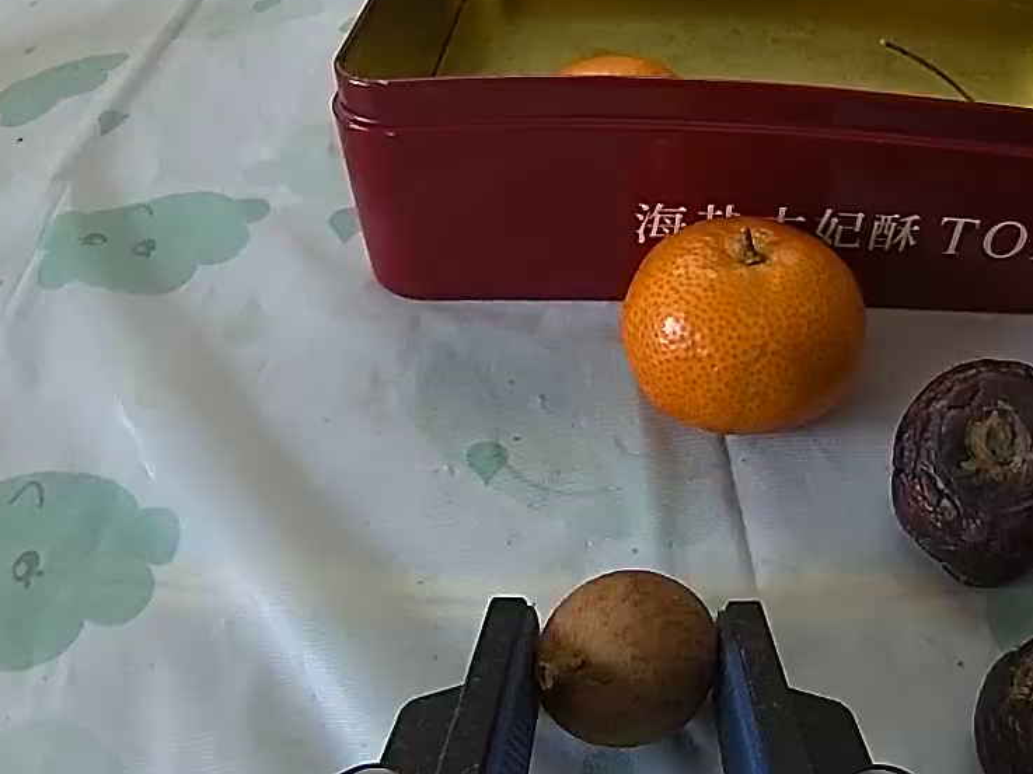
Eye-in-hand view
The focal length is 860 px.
Looking at the picture, what's the actual width of the fruit at <744, 321>? [millimetres]
42

